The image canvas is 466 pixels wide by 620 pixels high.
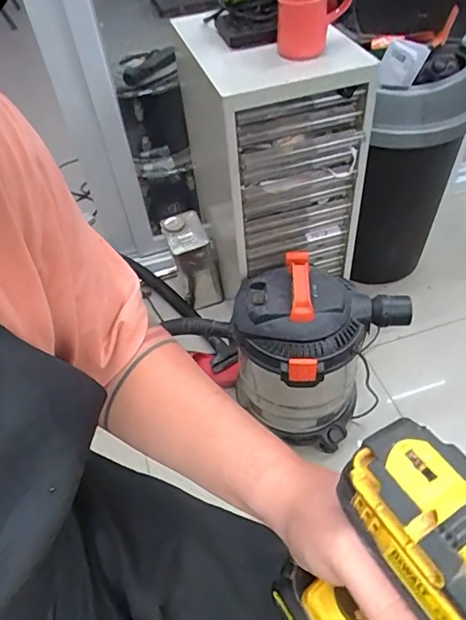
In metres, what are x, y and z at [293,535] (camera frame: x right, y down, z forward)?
(0.034, 0.129, 0.273)

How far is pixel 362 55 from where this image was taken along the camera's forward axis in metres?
0.877

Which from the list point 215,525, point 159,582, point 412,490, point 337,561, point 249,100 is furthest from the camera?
point 249,100

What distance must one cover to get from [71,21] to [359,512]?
3.814 ft

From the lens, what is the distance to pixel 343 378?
97.2 centimetres

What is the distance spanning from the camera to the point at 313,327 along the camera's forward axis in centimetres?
86.4

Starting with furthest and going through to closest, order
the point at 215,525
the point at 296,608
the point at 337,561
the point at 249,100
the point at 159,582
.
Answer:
the point at 249,100, the point at 215,525, the point at 159,582, the point at 296,608, the point at 337,561

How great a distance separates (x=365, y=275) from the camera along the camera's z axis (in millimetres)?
1399

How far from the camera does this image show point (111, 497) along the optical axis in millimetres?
438

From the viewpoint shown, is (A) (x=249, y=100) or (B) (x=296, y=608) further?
(A) (x=249, y=100)

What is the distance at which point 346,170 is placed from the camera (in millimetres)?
964

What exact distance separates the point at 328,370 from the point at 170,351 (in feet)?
1.638

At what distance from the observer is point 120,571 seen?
0.387 m

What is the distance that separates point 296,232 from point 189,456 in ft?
2.573

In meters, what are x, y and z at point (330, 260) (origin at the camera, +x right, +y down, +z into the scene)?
(0.230, -0.118, 1.124)

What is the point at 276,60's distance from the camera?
0.878 meters

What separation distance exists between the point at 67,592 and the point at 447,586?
0.270 meters

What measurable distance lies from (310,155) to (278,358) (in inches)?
15.40

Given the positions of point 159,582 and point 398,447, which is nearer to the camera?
point 398,447

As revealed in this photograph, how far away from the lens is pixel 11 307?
0.249m

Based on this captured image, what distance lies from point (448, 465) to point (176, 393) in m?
0.207

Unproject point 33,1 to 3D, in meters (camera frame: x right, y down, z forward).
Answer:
(-0.435, -0.674, 1.039)

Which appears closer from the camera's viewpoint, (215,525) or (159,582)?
(159,582)
